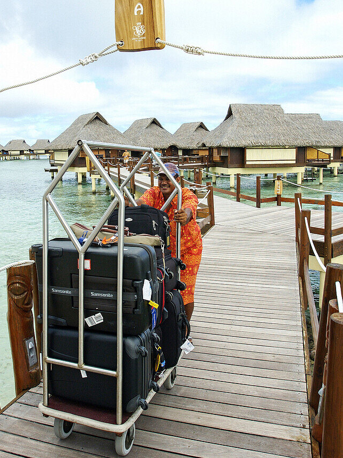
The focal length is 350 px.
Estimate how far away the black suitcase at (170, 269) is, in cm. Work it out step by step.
Edges: (164, 247), (170, 291)
True size ≈ 33.5 cm
Size in pixels = √((170 − 164)² + (291 − 247)²) = 44 px
Distance from the camera = focal length × true size / size in pixels = 350 × 33.5 / 44 = 266.5 cm
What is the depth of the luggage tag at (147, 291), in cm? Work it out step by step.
Edges: (147, 279), (147, 300)
True size ≈ 11.4 cm
Size in pixels = 300 − 279 = 21 px
Distance from the camera = focal length × true size / size in pixels = 350 × 11.4 / 21 = 190.0 cm
